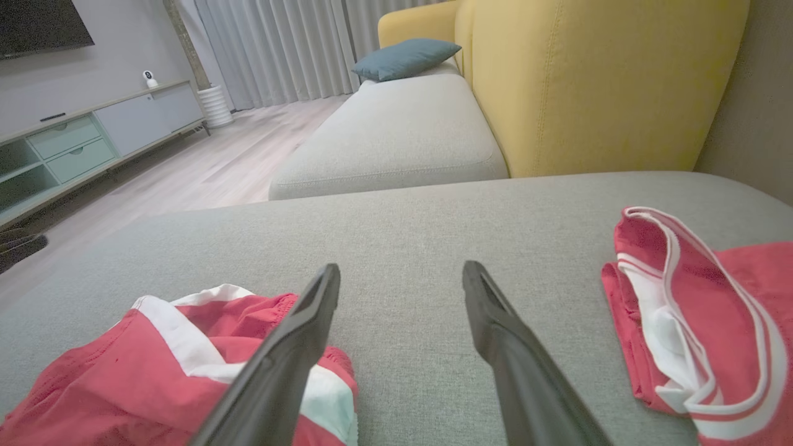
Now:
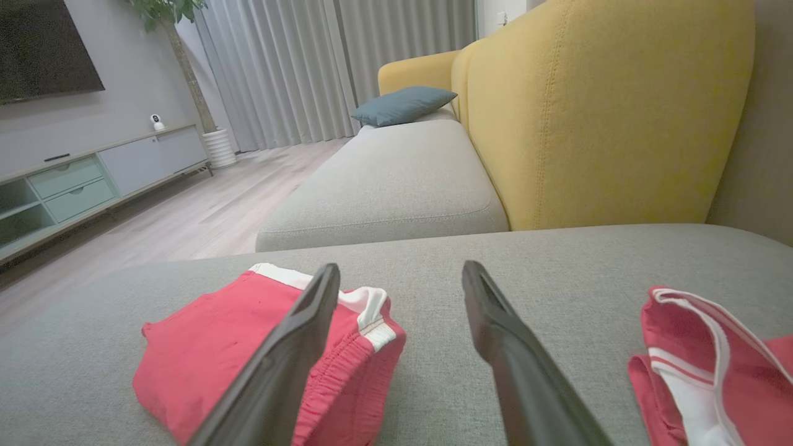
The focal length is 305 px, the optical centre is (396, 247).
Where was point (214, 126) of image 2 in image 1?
[208, 83]
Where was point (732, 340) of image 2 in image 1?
[683, 245]
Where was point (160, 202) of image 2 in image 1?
[159, 162]
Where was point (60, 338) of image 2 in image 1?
[106, 273]
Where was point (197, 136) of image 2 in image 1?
[191, 93]
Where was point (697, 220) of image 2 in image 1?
[686, 167]
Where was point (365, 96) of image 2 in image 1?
[365, 50]
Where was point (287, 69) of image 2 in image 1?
[281, 19]
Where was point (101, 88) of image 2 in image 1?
[91, 43]
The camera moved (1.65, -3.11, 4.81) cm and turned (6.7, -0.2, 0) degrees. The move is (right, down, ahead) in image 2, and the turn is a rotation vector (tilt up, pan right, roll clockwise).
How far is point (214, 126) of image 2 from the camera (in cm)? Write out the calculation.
Match in image 1: (208, 83)
Lens distortion: small
Without the rotation = (208, 83) rotated by (-6.7, 0.2, 0) degrees = (219, 127)
Shift in x = 219 - 214 = 5 px, too small to triangulate
Depth by eye ~ 320.0 cm
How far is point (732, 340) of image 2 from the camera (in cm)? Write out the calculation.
Match in image 1: (683, 245)
Lens distortion: too large to triangulate
Depth by eye ~ 16.8 cm
